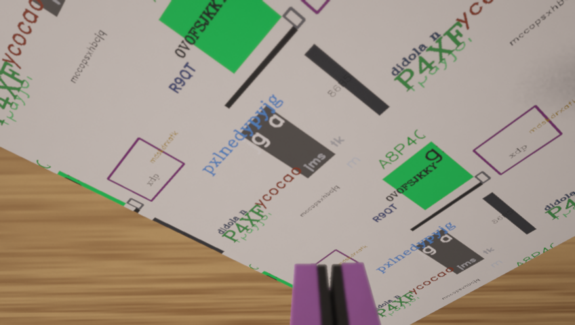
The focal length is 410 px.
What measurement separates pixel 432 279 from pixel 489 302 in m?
0.046

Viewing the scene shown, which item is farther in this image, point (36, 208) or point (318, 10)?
point (36, 208)

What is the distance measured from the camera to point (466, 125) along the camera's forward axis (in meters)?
0.164

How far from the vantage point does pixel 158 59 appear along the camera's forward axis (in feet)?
0.470

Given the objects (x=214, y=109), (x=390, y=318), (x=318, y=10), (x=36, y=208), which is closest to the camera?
(x=318, y=10)

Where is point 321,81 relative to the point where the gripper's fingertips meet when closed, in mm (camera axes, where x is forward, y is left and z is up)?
(50, -2, 57)

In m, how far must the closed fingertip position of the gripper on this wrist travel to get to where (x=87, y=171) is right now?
0.122

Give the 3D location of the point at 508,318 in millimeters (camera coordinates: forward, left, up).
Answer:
(254, -135, -96)

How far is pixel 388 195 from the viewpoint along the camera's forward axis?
0.187 meters

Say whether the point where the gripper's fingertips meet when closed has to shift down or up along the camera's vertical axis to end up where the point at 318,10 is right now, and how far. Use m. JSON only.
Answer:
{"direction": "up", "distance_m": 0.077}

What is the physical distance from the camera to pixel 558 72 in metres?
0.150

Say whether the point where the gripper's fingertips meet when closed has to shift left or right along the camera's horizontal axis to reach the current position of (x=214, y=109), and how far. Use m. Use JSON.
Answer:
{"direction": "left", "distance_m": 0.037}

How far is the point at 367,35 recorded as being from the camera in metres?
0.140

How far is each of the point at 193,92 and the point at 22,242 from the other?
0.125m

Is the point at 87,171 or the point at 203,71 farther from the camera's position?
the point at 87,171

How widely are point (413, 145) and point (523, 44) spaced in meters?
0.052

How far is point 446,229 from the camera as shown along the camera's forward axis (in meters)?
0.202

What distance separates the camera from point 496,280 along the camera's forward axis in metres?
0.229

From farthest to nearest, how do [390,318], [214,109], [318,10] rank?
[390,318] > [214,109] > [318,10]

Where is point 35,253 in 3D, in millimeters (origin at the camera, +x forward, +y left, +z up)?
(206, 125, -45)

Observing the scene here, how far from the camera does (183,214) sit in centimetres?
19.1

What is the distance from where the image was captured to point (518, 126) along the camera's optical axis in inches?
6.48

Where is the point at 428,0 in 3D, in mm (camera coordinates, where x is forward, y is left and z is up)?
(133, -45, 52)

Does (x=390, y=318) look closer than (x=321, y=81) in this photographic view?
No

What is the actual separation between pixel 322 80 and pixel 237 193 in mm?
65

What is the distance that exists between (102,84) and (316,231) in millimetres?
114

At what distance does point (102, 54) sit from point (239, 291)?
5.70 inches
